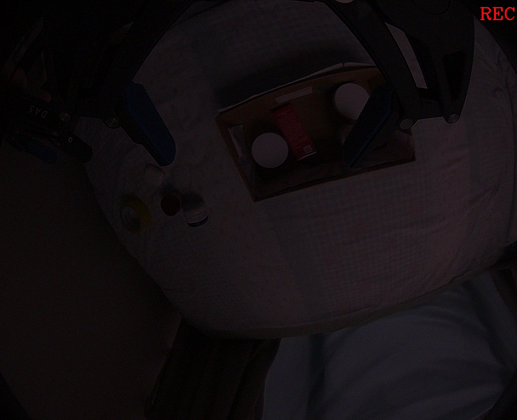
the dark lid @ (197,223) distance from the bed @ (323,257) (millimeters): 325
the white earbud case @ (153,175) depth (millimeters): 445
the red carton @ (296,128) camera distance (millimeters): 332
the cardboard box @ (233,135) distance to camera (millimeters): 319
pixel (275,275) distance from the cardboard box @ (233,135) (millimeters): 384
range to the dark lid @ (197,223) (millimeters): 452
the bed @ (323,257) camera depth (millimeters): 493
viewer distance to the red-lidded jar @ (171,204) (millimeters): 451
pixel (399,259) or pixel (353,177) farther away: pixel (399,259)
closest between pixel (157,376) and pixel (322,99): pixel (322,99)
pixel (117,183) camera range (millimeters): 479
